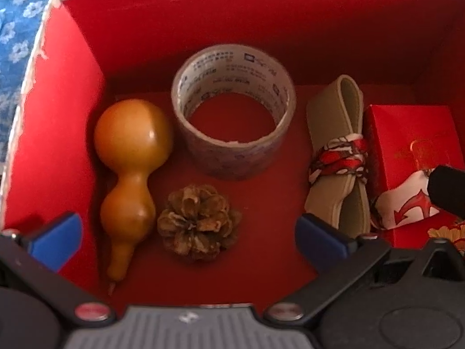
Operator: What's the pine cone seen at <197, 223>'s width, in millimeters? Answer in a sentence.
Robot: The pine cone seen at <197, 223> measures 50 millimeters across.
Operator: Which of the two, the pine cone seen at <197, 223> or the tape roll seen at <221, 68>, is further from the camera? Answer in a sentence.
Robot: Of the pine cone seen at <197, 223> and the tape roll seen at <221, 68>, the more remote from the camera is the tape roll.
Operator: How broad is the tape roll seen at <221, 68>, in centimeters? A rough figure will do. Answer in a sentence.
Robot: The physical width of the tape roll seen at <221, 68> comes out to 8 centimeters.
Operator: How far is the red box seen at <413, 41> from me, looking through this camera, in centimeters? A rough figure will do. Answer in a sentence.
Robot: The camera is separated from the red box seen at <413, 41> by 21 centimeters.
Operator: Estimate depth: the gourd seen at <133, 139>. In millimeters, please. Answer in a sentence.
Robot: The gourd seen at <133, 139> has a depth from the camera of 210 millimeters.
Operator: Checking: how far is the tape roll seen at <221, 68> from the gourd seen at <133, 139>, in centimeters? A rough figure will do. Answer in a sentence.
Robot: The gourd seen at <133, 139> lies at a distance from the tape roll seen at <221, 68> of about 9 centimeters.
